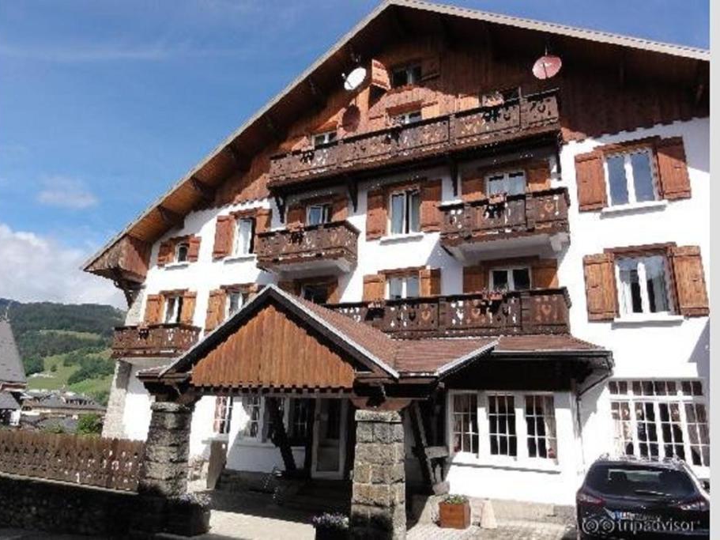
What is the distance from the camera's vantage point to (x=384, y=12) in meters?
19.7

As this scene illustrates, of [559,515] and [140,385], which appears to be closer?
[559,515]

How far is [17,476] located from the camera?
46.1 feet

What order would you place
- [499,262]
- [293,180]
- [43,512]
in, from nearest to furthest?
[43,512]
[499,262]
[293,180]

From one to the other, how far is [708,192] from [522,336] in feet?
19.8

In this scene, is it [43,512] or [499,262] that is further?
[499,262]

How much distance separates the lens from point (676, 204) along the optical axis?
14.5m

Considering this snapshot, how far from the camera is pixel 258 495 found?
52.5 ft

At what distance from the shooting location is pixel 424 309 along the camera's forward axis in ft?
51.5

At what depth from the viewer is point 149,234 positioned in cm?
2309

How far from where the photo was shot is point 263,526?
12540 mm

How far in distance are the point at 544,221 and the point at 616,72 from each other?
18.0ft

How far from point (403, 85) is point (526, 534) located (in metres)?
15.4

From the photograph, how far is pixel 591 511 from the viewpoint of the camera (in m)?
8.21

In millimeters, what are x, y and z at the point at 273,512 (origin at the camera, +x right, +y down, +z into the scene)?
(-2323, 6476, 14336)

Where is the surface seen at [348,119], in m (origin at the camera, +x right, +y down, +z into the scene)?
(-0.46, -5.80, 20.82)

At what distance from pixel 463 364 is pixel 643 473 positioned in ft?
11.4

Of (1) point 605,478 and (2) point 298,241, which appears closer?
(1) point 605,478

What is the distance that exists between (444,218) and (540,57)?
6.46 m

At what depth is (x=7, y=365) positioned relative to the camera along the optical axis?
37.9 meters

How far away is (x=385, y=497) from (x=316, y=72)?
1679 centimetres

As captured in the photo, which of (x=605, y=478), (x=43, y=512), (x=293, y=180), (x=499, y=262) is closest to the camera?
(x=605, y=478)

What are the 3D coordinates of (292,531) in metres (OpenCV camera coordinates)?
(-1.52, 5.92, 12.17)
